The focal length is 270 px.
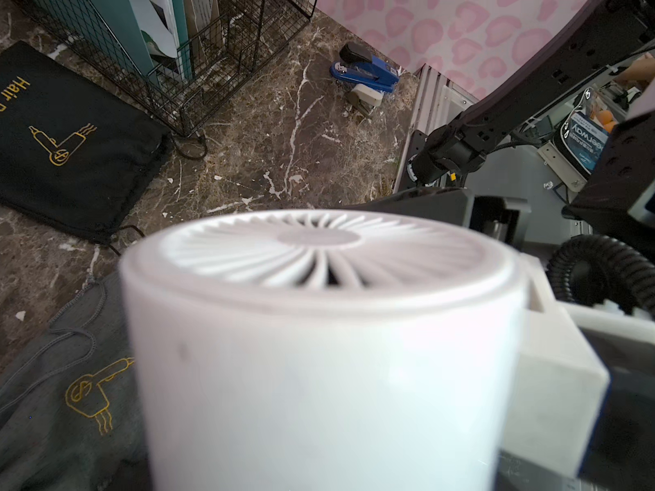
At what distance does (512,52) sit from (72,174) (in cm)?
88.2

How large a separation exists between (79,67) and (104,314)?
37.6 cm

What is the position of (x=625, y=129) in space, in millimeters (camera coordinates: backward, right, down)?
(-188, 193, -71)

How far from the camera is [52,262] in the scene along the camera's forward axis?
1.071 feet

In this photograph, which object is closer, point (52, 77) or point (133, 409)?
point (133, 409)

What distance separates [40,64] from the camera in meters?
0.363

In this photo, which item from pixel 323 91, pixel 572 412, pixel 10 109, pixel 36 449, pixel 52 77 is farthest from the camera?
pixel 323 91

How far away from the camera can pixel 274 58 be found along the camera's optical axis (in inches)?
21.30

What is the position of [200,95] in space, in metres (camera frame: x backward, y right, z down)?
(-0.459, -0.218, -0.239)

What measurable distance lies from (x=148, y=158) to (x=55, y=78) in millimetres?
160

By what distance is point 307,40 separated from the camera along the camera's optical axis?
0.587 m

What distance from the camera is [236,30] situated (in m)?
0.522

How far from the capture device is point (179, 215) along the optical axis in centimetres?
39.6

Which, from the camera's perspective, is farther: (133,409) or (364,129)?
(364,129)

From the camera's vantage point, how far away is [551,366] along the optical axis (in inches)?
2.53

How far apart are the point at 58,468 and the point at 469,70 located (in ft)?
3.194

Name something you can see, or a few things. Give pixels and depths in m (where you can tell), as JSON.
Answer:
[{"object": "grey pouch", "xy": [46, 404], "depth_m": 0.223}, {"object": "white dryer", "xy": [322, 361]}]

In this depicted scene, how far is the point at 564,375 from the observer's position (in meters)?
0.064
